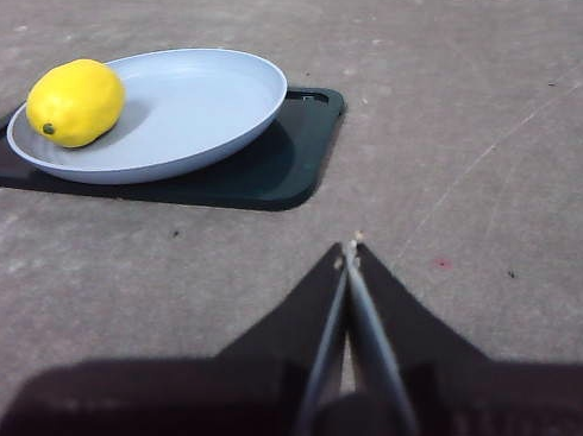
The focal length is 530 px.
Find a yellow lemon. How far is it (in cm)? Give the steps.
Position in the image: (75, 101)
Edge pixels: (36, 130), (115, 74)
Span in pixels = sqrt((115 - 36)^2 + (130 - 74)^2) = 97 px
Physical span ≈ 6.8 cm
Distance from the camera = focal length * physical span / span in pixels = 530 * 6.8 / 97 = 37.2 cm
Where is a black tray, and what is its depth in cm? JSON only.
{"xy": [271, 175], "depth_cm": 36.3}
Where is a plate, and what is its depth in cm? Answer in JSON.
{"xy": [198, 103], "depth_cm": 44.1}
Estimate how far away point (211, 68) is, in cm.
47.5
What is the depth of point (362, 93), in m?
0.478
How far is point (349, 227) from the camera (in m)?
0.324
